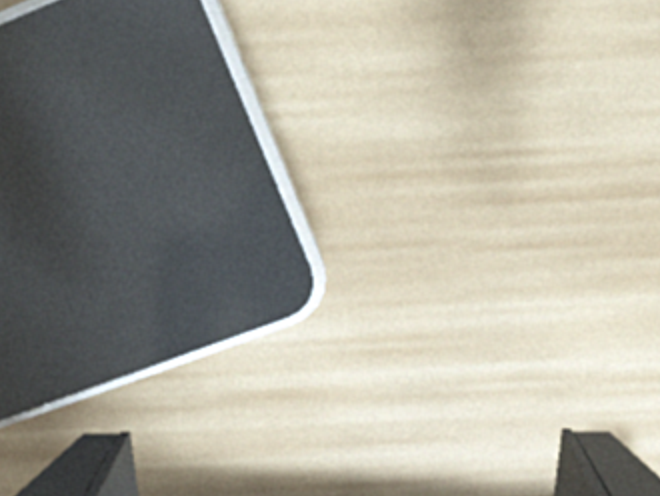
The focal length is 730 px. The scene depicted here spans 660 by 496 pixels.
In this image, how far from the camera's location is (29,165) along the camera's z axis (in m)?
0.135

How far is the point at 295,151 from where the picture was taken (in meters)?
0.142

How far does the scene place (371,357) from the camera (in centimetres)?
15.3

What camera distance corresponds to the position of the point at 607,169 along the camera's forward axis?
14.2cm

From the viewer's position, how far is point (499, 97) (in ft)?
0.455

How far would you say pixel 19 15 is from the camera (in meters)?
0.128

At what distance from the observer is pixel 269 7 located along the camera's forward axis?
135 mm
